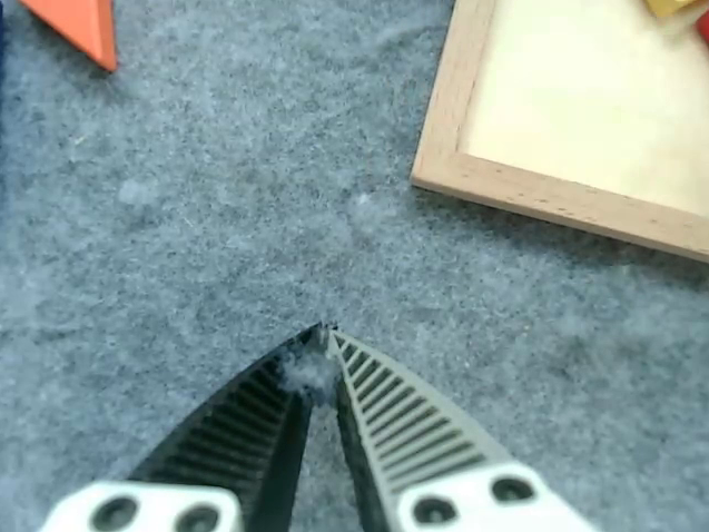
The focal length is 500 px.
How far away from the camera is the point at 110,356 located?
5.28 inches

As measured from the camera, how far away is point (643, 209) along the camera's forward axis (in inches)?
4.87

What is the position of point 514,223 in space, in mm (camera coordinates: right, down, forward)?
(42, -11, 133)

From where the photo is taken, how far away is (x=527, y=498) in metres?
0.073

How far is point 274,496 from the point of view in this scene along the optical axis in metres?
0.088

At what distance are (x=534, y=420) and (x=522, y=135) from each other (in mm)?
74

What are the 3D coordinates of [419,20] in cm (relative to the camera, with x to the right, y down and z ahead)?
(1.8, -6.7, 13.7)

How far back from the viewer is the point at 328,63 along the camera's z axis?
0.137m

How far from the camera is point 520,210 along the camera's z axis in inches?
5.01

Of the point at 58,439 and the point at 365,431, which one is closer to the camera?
the point at 365,431

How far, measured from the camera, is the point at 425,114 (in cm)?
13.6

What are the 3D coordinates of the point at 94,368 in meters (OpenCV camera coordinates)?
(-0.069, 0.027, 0.134)

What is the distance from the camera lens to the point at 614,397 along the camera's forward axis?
129mm

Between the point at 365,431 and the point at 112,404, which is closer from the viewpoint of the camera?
the point at 365,431

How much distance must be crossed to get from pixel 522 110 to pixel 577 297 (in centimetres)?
5.1

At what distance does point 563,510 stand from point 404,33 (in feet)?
0.390

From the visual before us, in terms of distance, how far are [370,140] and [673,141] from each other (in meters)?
0.078

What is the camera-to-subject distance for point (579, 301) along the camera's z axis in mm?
130

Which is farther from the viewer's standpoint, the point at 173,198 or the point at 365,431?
the point at 173,198

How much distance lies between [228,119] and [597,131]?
97 mm
